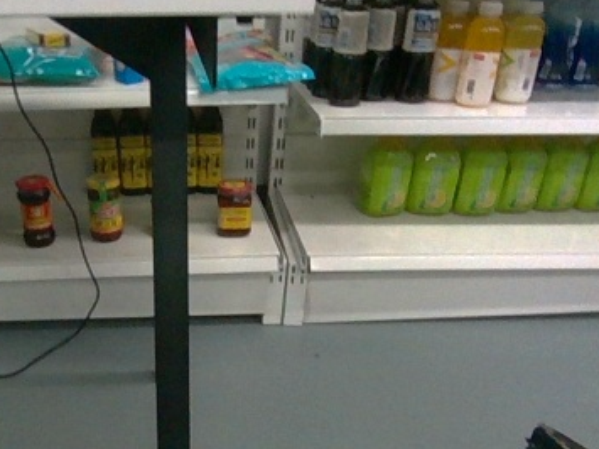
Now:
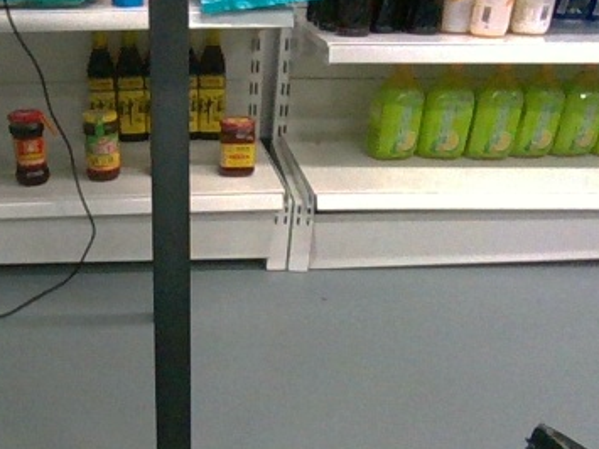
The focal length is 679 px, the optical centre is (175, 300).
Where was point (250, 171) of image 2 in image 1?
[247, 232]
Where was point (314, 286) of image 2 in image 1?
[309, 340]
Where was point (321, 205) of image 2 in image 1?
[314, 266]
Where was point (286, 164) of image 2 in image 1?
[281, 220]
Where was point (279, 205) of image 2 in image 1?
[274, 266]
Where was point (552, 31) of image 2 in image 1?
[534, 97]
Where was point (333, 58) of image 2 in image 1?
[325, 131]
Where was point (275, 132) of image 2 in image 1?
[271, 184]
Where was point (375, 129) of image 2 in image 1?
[366, 188]
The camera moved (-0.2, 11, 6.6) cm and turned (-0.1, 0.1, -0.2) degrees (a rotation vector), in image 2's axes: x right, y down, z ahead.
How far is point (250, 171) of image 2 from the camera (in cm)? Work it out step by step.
In image 1: (247, 232)
Lens distortion: small
With the camera's turn undone = (247, 232) rotated by (0.1, -0.1, 0.2) degrees = (246, 231)
Shift in y = 231 - 171 = 60 px
Pixels from centre = 231 - 300 = -69 px
Depth = (focal length * move down - pixels from centre * move ahead) / shift = (679 * 11 - (-69) * 6.6) / 60 = (7469 - (-455.4)) / 60 = 7924.4 / 60 = 132.1 cm
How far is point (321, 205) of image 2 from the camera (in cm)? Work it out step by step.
In image 1: (314, 266)
Lens distortion: small
With the camera's turn undone = (314, 266) rotated by (0.1, -0.1, 0.2) degrees = (313, 265)
Shift in y = 265 - 205 = 60 px
Pixels from centre = 265 - 300 = -35 px
Depth = (focal length * move down - pixels from centre * move ahead) / shift = (679 * 11 - (-35) * 6.6) / 60 = (7469 - (-231)) / 60 = 7700 / 60 = 128.3 cm
